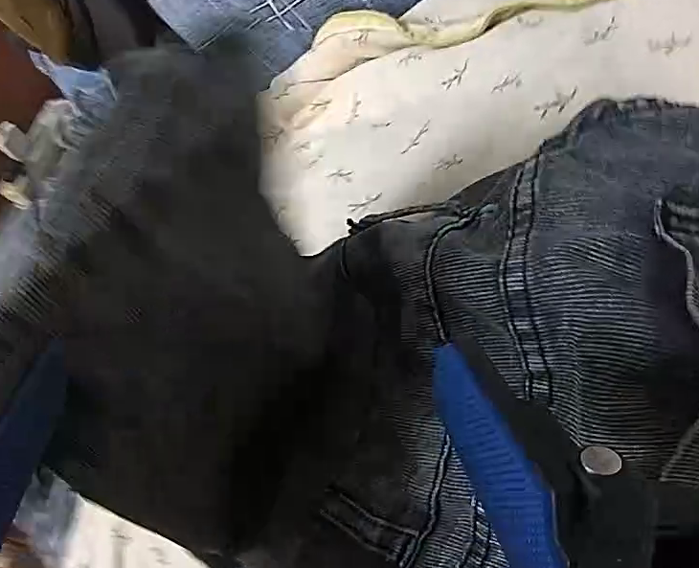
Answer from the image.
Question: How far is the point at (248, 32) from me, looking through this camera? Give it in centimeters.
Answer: roughly 51.0 cm

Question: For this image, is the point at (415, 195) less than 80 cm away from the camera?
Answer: yes

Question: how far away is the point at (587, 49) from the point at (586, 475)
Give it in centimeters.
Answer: roughly 26.5 cm

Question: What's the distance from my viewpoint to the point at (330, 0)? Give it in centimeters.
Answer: roughly 44.8 cm

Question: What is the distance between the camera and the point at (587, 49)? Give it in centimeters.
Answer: roughly 28.0 cm

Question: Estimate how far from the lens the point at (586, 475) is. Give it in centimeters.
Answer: roughly 8.2 cm

